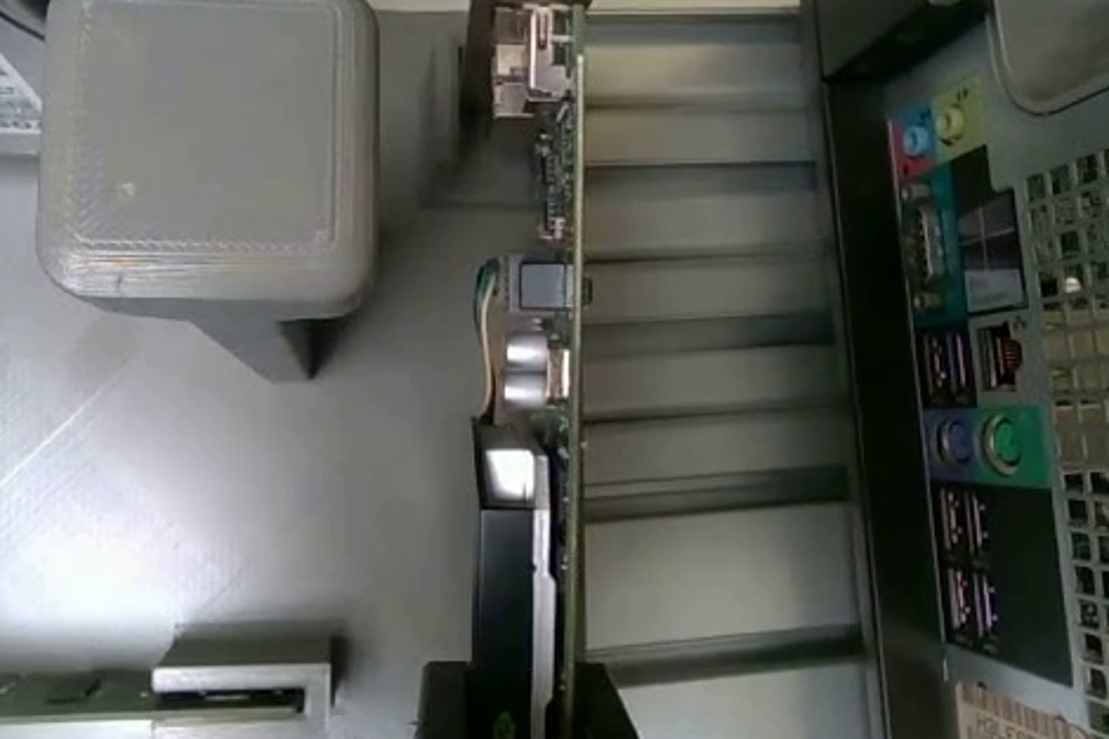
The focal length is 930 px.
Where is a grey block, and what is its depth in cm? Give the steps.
Position in the image: (208, 107)
Opposite edges: (40, 166), (373, 184)
Apparent size = sqrt((373 - 40)^2 + (184 - 166)^2) = 333 px
Actual size ≈ 2.8 cm
Depth = focal length * actual size / apparent size = 930 * 2.8 / 333 = 7.8 cm
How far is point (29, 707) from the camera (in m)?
0.18
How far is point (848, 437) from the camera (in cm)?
22.0
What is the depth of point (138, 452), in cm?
20.9
